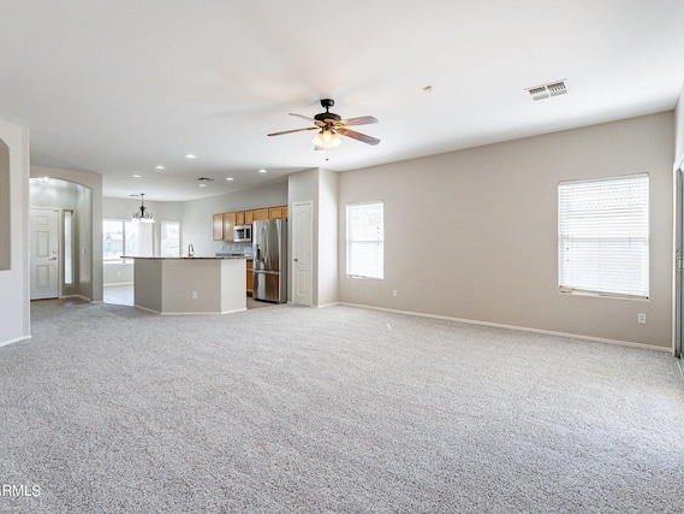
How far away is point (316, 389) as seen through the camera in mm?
3145

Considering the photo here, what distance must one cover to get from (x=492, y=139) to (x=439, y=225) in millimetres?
1528

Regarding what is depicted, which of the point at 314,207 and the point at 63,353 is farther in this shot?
the point at 314,207

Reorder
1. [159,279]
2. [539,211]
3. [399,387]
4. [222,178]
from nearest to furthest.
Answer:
[399,387], [539,211], [159,279], [222,178]

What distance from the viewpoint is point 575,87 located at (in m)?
3.61

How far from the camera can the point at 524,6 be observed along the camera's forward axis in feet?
7.93

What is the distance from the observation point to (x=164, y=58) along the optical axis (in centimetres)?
301

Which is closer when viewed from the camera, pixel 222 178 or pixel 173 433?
pixel 173 433

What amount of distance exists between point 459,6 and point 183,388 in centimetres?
351

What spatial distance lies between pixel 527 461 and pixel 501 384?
121 cm

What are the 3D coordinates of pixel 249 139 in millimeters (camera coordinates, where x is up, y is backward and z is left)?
(1666, -5271, 1309)

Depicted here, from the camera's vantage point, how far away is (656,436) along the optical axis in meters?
2.41

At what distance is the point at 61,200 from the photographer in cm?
860

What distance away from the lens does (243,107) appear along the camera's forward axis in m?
4.08

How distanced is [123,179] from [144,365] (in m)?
6.05

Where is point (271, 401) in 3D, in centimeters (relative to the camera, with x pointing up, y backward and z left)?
(-112, -289, 55)

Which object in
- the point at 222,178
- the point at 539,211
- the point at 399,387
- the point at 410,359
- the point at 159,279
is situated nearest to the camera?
the point at 399,387

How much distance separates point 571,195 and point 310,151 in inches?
148

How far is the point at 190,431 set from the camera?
7.91ft

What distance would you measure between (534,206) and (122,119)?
538cm

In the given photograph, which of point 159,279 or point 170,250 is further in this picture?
point 170,250

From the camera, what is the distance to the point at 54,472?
1.96 meters

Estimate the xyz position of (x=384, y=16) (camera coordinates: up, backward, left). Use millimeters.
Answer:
(1600, -2487, -280)
